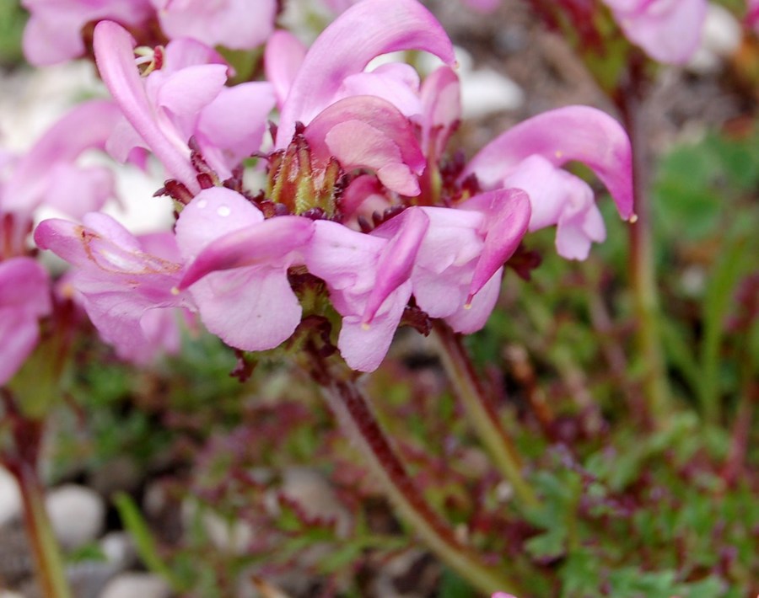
Q1. Determine whether the pink flower at (180,105) is narrower than 3 centimetres. Return JSON.
A1. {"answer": true}

Q2. Range to the hairy stem at (645,259), in cm? Return JSON.
A2. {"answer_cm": 20.7}

Q3. Looking at the green leaf at (143,539), how wide is it, in cm? Return JSON.
A3. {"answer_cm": 0.3}

Q4. How far from the camera would you say the green leaf at (143,539) is, in cm? Return JSON.
A4. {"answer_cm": 19.7}

Q5. Estimate the hairy stem at (645,259)'s real width, not how big it looks in the image. Report lengths in cm. Return JSON.
A5. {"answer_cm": 0.3}

Q6. From this photo, how wide is the pink petal at (562,148), in cm? Return JSON.
A6. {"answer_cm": 0.6}

Q7. dist the pink flower at (180,105) to the hairy stem at (645,259), in cm? Return JSON.
A7. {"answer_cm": 8.8}

